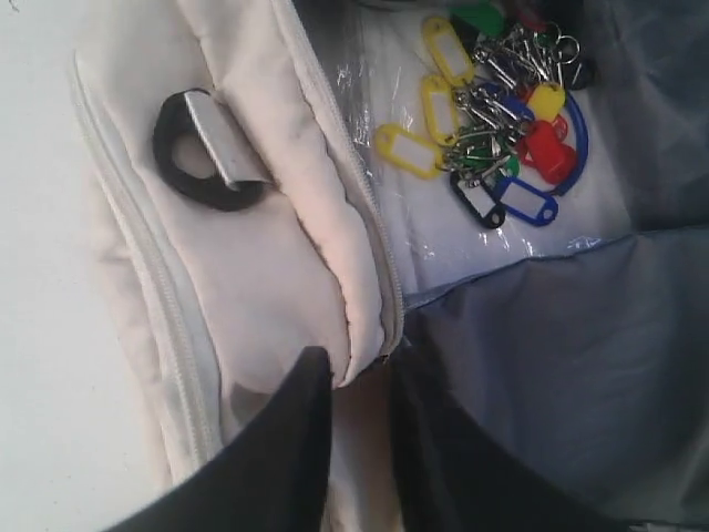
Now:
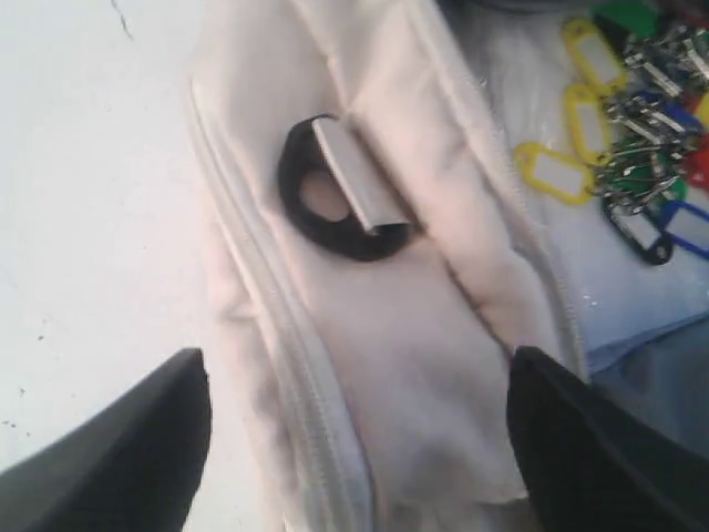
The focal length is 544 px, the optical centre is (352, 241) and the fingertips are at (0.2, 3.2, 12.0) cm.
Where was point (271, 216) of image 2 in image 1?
[146, 172]
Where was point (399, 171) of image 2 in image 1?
[259, 138]
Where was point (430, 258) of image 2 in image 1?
[282, 210]
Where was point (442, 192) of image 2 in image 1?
[292, 156]
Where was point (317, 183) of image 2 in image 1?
[187, 146]
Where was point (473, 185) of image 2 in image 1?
[317, 151]
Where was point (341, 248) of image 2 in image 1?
[206, 200]
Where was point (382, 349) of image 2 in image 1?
[236, 278]
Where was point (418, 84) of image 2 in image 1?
[276, 66]
